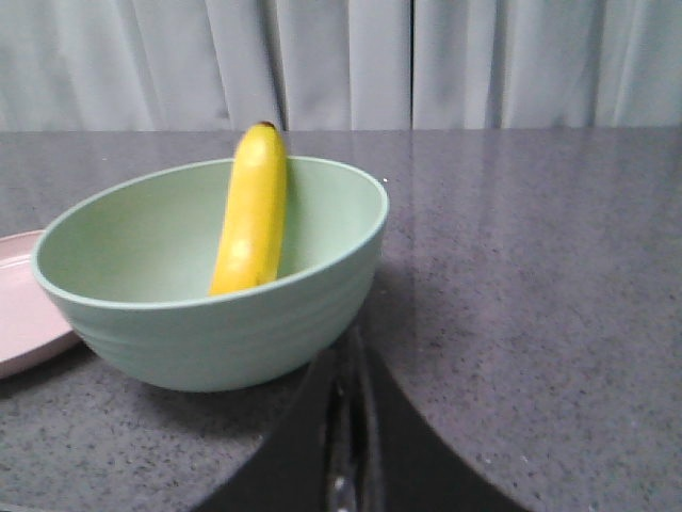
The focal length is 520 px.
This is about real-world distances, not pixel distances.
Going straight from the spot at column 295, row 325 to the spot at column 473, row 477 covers 189 mm.
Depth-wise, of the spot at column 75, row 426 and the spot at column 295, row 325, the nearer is the spot at column 295, row 325.
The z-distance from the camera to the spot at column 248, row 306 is 229 mm.
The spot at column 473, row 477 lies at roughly 68 mm from the camera.
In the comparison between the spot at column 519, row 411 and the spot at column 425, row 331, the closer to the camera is the spot at column 519, row 411.
